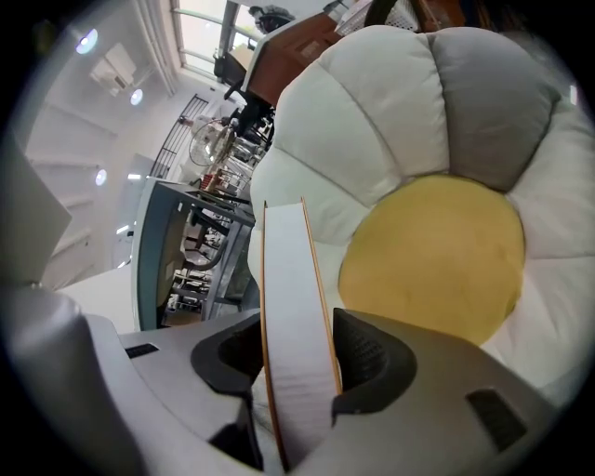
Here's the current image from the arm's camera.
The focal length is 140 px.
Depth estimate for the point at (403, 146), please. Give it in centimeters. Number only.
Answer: 20.6
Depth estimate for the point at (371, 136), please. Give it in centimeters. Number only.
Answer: 22.1
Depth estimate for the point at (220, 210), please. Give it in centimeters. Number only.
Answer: 42.9
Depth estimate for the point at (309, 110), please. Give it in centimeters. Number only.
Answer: 23.6
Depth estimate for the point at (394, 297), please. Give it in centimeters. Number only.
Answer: 18.2
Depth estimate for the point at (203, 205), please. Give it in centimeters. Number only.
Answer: 39.5
